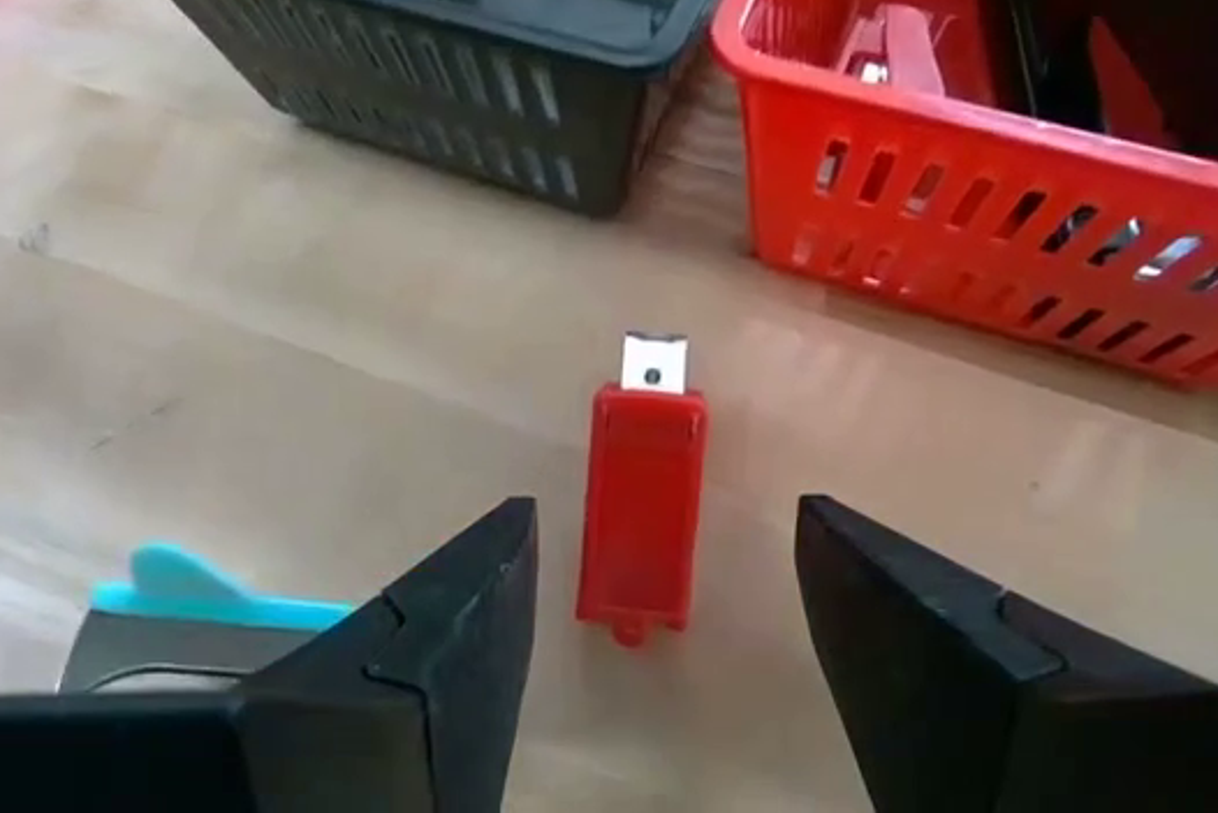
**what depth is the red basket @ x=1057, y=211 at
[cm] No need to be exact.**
Roughly 11 centimetres

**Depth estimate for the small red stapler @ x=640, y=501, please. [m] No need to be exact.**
Roughly 0.11 metres

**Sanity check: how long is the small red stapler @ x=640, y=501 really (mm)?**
Roughly 49 millimetres

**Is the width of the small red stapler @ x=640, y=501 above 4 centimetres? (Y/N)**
N

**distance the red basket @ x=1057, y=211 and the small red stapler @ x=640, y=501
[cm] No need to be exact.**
Roughly 7 centimetres

